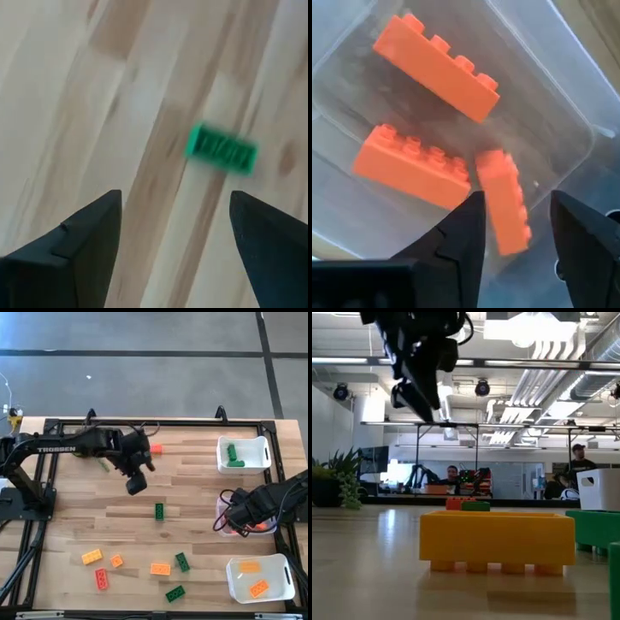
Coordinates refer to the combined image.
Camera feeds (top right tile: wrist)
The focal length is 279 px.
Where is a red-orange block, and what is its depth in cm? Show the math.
Position in the image: (502, 201)
Edges: (491, 150), (519, 252)
Size in pixels = √((519 − 491)² + (252 − 150)²) = 106 px
True size ≈ 6.7 cm
Depth = focal length × true size ÷ size in pixels = 279 × 6.7 ÷ 106 = 17.6 cm
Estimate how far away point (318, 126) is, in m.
0.173
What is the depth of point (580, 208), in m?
0.088
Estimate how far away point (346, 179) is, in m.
0.187
